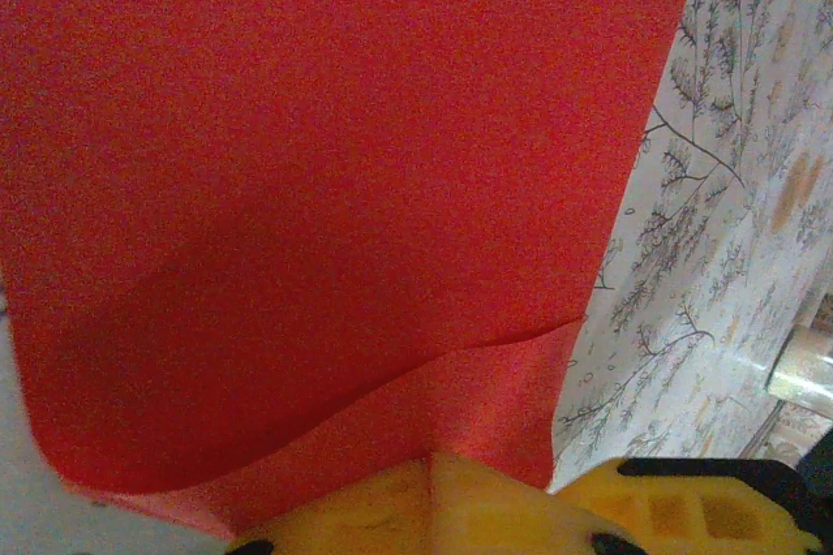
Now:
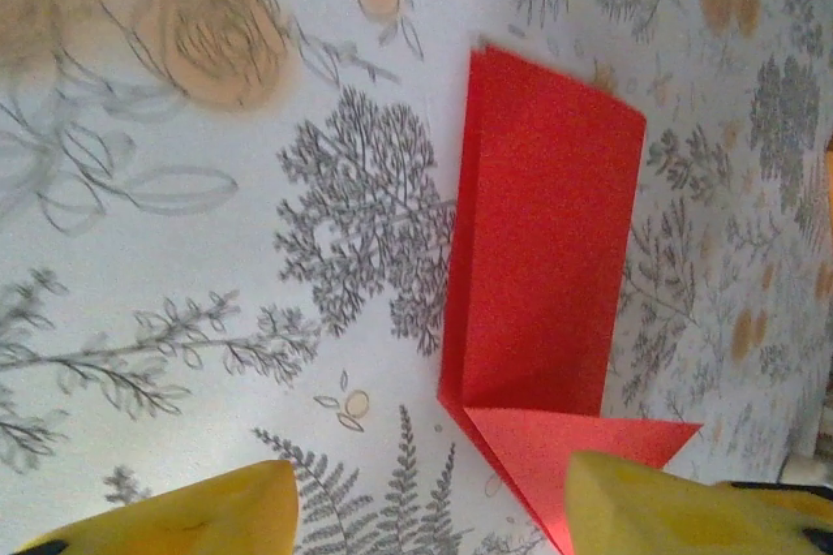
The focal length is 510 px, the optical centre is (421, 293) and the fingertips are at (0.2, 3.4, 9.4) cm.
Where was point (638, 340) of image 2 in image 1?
[649, 223]
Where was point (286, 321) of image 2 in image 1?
out of view
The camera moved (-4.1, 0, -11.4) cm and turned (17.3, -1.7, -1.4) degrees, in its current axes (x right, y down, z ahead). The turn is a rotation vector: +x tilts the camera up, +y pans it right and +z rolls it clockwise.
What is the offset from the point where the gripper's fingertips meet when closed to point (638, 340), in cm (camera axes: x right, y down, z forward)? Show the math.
Match in image 1: (649, 223)
Lens distortion: small
With the camera's turn undone = (649, 223) rotated by (-17.3, 1.7, 1.4) degrees = (669, 384)
Disparity in y = 384 - 340 = 44 px
Pixels from centre = 384 - 293 = 91 px
Depth = (focal length * move down - pixels from centre * move ahead) / disparity = (510 * 0 - 91 * (-11.4)) / 44 = (0 - (-1037.4)) / 44 = 1037.4 / 44 = 23.6 cm
Right of the camera = (x - centre x) * depth / focal length = (638 - 421) * 23.6 / 510 = 10.0 cm
Down from the camera = (y - centre y) * depth / focal length = (340 - 293) * 23.6 / 510 = 2.2 cm
Offset = (right, down, depth) - fingertips = (10.0, 2.2, 23.6) - (0.2, 3.4, 9.4) = (9.8, -1.2, 14.2) cm
Between the fingers? no
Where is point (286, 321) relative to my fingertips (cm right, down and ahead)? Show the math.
Match in image 1: out of view, so can't triangulate
Depth by eye ~ 11.8 cm
Right of the camera = (x - centre x) * depth / focal length = (286 - 421) * 11.8 / 510 = -3.1 cm
Down from the camera = (y - centre y) * depth / focal length = (321 - 293) * 11.8 / 510 = 0.6 cm
Offset = (right, down, depth) - fingertips = (-3.1, 0.6, 11.8) - (0.2, 3.4, 9.4) = (-3.3, -2.8, 2.4) cm
Between the fingers? no
